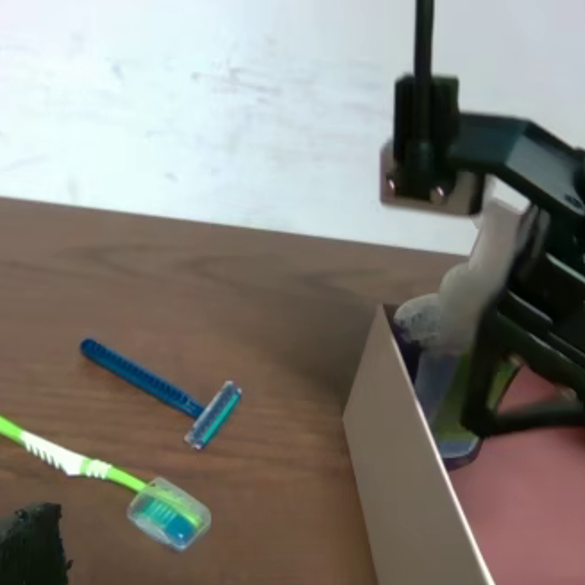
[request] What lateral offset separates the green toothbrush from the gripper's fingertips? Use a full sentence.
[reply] Lining my fingers up with the green toothbrush takes a sideways move of 8.0 centimeters to the left.
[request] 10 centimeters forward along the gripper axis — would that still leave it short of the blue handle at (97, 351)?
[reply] yes
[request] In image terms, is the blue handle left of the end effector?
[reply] yes
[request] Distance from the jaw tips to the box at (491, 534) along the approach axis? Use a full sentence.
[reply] The box lies ahead of the gripper tips, along the gripper axis, by 17.8 centimeters.
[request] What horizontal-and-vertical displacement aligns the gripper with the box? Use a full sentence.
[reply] To point right at the box, I need to shift 9.4 centimeters to the right and 18.6 centimeters down.
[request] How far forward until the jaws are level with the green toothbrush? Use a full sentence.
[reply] Depth-wise, along the approach, the green toothbrush lies in front of the fingers by 14.6 centimeters.
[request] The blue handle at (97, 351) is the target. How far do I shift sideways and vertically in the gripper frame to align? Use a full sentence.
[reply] The in-plane displacement from the gripper axis to the blue handle at (97, 351) amounts to 15.3 centimeters to the left and 11.2 centimeters down.
